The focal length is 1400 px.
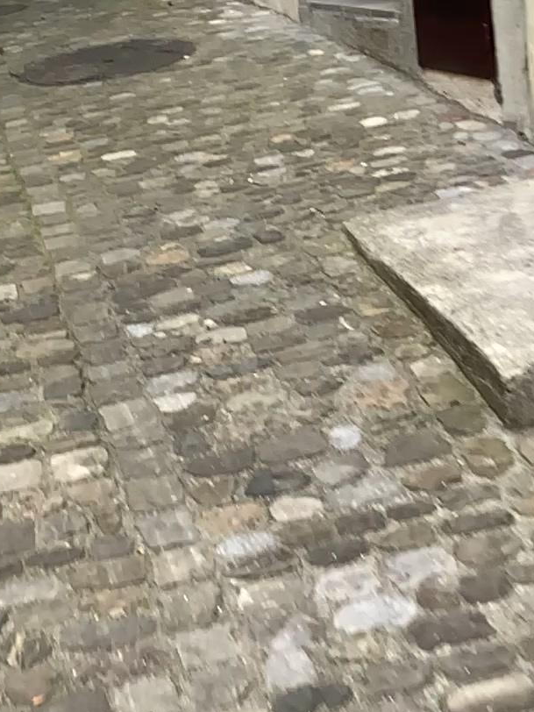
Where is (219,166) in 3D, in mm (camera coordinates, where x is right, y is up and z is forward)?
(-134, 537, 3958)

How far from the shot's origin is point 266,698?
1868 mm

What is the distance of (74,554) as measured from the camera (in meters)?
2.21

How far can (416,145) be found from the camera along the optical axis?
12.6ft

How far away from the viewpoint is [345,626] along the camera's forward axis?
198cm

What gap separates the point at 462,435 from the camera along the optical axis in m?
2.38

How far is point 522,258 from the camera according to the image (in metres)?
2.84

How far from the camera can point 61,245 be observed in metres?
3.51

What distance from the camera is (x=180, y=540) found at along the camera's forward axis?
7.27 ft

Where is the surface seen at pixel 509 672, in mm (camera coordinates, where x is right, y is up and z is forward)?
(320, -418, 1857)

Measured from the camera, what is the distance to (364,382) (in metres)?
2.59

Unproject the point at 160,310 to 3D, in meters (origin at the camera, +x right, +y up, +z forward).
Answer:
(-0.23, 0.10, 3.02)
